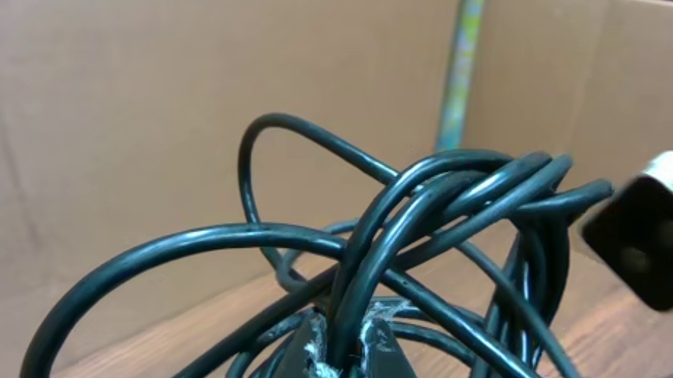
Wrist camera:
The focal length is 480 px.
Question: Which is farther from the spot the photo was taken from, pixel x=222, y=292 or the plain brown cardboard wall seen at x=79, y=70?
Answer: Probably pixel x=222, y=292.

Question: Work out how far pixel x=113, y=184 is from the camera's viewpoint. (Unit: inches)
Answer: Somewhere near 21.1 in.

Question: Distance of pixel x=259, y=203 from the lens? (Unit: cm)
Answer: Roughly 68.4 cm from the viewpoint.

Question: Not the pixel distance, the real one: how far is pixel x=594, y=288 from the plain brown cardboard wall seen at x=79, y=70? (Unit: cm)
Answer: Just about 76.2 cm.

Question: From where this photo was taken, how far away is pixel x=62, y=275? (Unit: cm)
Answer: It's roughly 54.0 cm from the lens.

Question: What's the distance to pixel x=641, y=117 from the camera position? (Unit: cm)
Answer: Its depth is about 67.3 cm.

